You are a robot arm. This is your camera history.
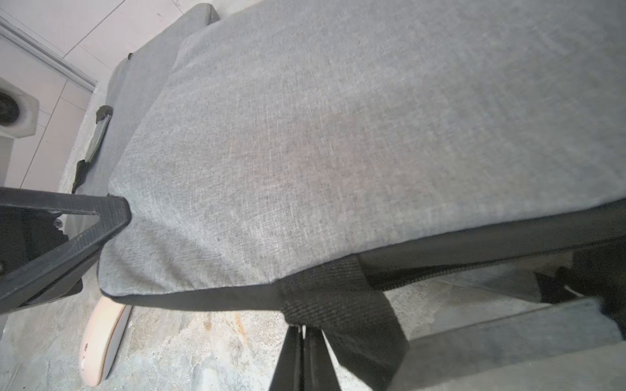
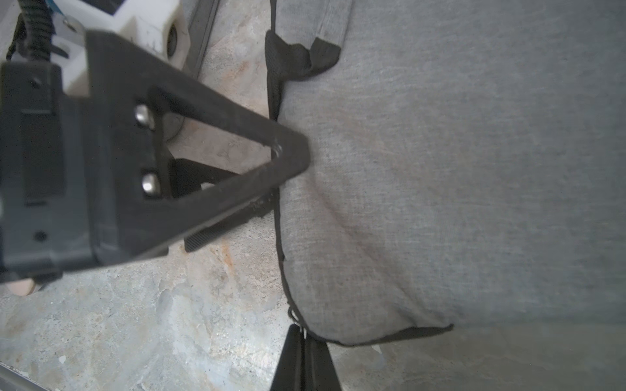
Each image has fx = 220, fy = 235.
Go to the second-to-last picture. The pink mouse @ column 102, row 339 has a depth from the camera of 0.27 m.
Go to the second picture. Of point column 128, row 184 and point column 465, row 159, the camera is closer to point column 128, row 184.
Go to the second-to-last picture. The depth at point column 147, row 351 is 0.26 m.
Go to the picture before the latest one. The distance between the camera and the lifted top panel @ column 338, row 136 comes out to 0.11 m.
